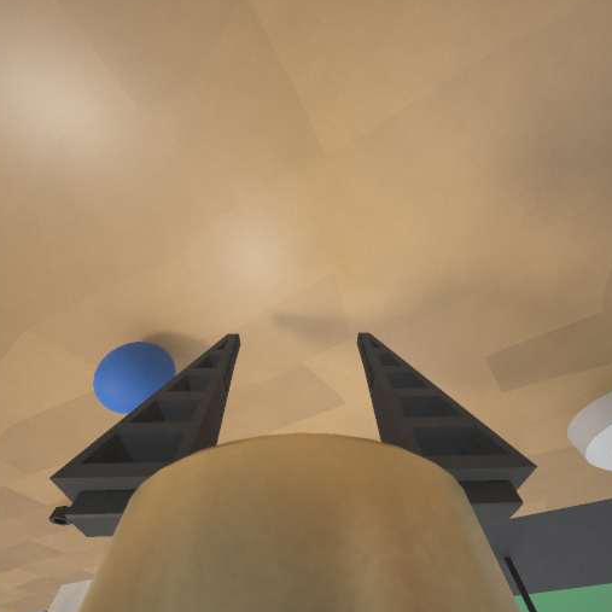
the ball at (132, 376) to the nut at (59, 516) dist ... 0.283 m.
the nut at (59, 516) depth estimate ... 0.278 m.
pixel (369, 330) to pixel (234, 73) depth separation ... 0.065 m.
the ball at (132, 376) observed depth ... 0.136 m.
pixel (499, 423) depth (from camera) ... 0.213 m.
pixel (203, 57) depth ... 0.095 m.
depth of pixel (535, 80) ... 0.099 m.
